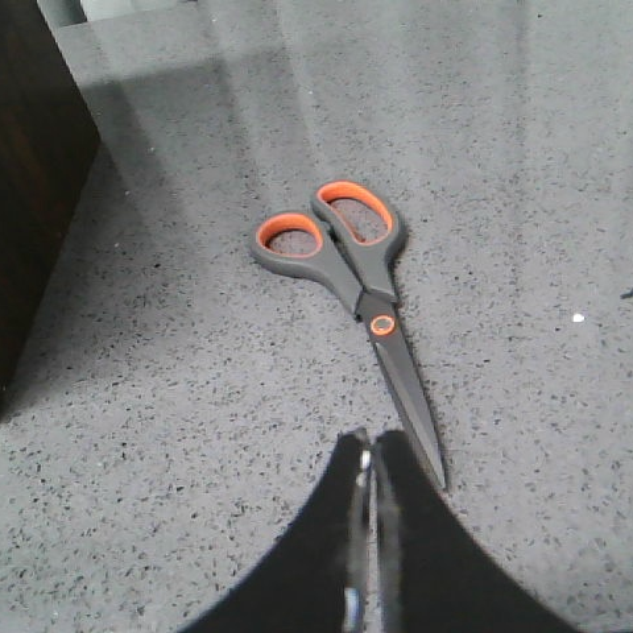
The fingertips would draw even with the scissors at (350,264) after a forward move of 21.6 cm.
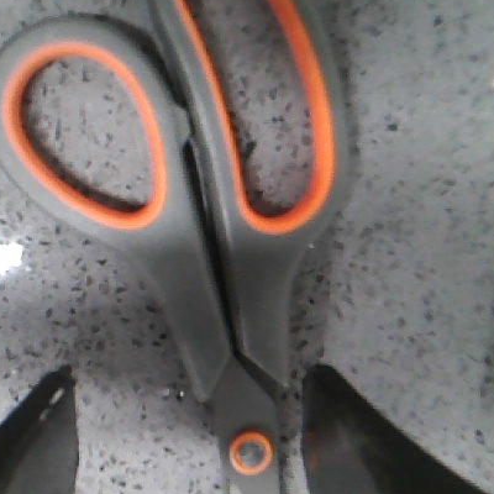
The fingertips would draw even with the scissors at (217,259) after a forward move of 3.4 cm.
